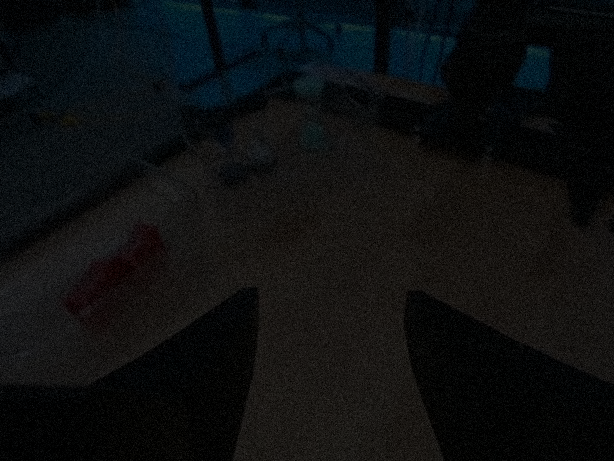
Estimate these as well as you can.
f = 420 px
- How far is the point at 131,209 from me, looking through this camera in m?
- 0.572 m.
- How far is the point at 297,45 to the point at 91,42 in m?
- 2.068 m.
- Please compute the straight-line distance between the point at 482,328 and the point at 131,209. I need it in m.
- 0.567 m.
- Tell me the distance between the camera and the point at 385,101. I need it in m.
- 0.708 m.
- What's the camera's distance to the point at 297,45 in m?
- 3.395 m.
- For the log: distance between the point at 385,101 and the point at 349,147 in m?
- 0.131 m.
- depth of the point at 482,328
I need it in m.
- 0.082 m.
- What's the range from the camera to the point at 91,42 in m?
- 3.884 m.
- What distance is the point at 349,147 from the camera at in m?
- 0.641 m.
